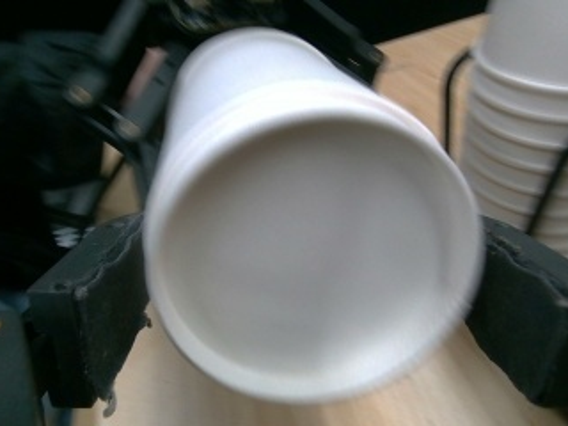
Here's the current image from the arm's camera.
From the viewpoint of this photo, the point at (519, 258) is 8 cm away.
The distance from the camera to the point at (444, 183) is 8 cm.
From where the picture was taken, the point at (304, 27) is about 18 cm away.
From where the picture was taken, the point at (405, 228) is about 8 cm away.
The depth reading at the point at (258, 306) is 8 cm.
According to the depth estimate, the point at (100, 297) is 7 cm from the camera.
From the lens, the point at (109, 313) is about 7 cm away.
